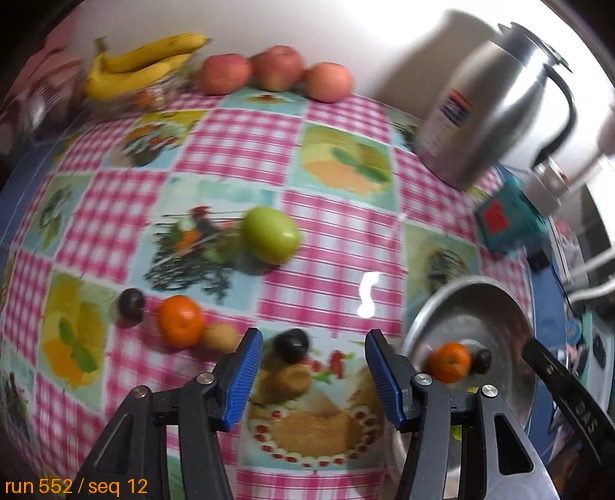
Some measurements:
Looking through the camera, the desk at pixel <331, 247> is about 20.1 centimeters away.
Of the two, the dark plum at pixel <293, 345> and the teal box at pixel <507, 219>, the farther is the teal box.
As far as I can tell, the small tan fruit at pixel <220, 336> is 14.0 centimeters from the camera.
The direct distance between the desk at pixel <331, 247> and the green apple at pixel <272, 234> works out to 6.1 centimeters.
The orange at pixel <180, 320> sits 13.2 centimeters from the camera.
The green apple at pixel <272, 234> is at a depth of 15.8 centimeters.
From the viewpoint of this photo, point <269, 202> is 20.5 centimeters away.
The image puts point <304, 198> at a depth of 21.2 centimeters.
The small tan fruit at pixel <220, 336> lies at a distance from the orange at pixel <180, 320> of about 2.8 centimeters.
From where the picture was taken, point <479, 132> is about 19.0 centimeters away.
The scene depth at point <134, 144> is 19.7 centimeters.
